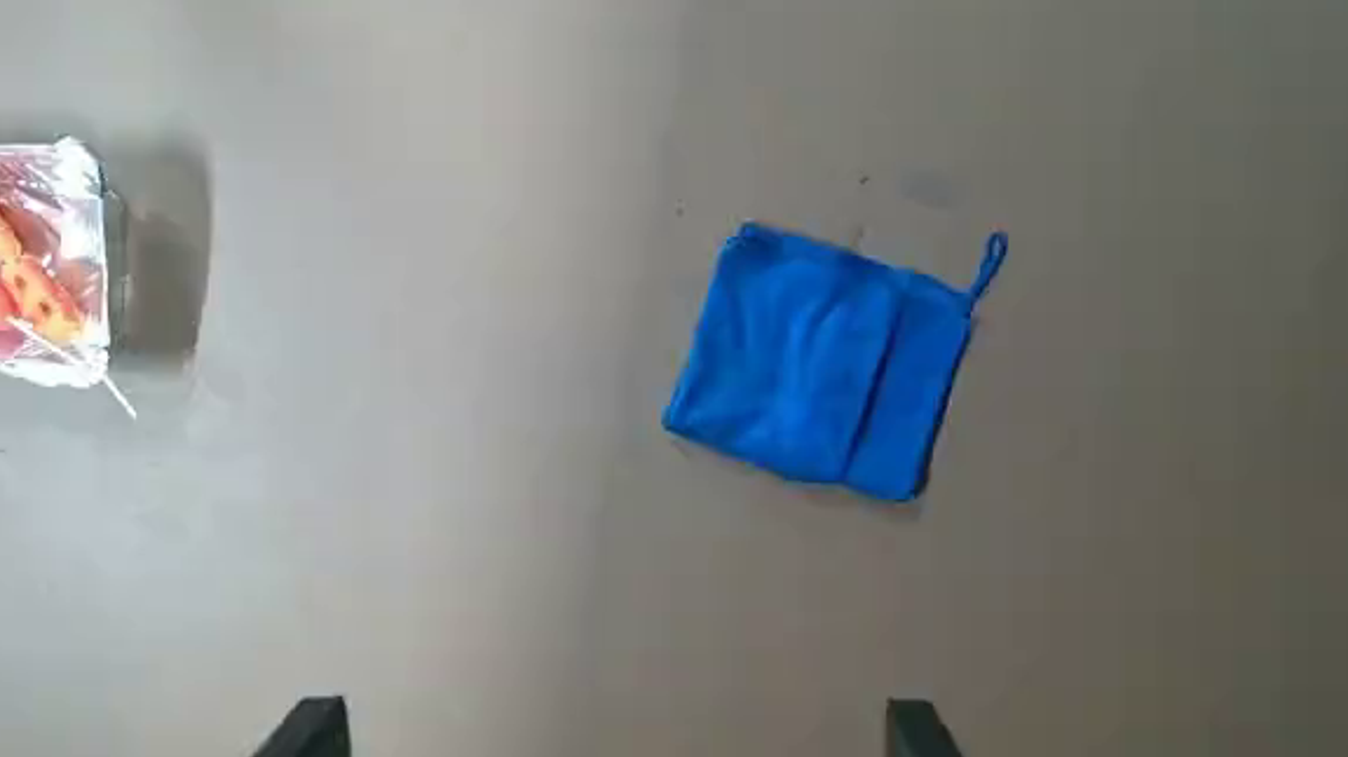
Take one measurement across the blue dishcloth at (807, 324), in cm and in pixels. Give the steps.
Actual span: about 16.9 cm
Edge pixels: (710, 290), (953, 376)
Span in the image = sqrt((953 - 710)^2 + (376 - 290)^2) = 258 px
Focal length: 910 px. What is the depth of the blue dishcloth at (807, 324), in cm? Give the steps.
Depth = focal length * actual span / span in the image = 910 * 16.9 / 258 = 59.6 cm
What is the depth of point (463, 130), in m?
0.598
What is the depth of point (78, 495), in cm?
62.9
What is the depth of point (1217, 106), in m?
0.579
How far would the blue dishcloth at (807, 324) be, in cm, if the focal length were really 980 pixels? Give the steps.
Depth = focal length * actual span / span in the image = 980 * 16.9 / 258 = 64.2 cm
